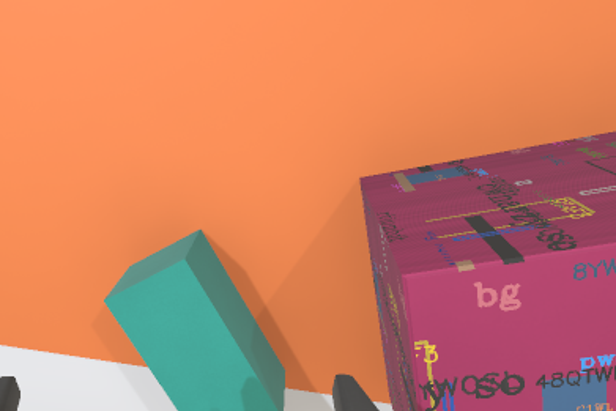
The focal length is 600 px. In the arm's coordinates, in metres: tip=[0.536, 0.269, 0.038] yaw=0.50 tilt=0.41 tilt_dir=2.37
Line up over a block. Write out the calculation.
Block: at (200, 340)
Where the gripper would land: (232, 230)
Error right in the image ≈ -0.006 m
Error up in the image ≈ -0.028 m
Image right, in the arm's axes = (cos(yaw), sin(yaw)) = (cos(0.50), sin(0.50)) = (0.878, 0.479)
Image up, in the arm's axes = (-sin(yaw), cos(yaw)) = (-0.479, 0.878)
Move = error right * image right + error up * image up = -0.006 * (0.878, 0.479) + (-0.028) * (-0.479, 0.878) = (0.008, -0.027) m
Goal = tip + move = (0.536, 0.269) + (0.008, -0.027) = (0.544, 0.242) m
Distance to move = sqrt(0.008^2 + (-0.027)^2) = 0.028 m
Lined up already (within 0.02 m)? 0.028 >= 0.02, so no
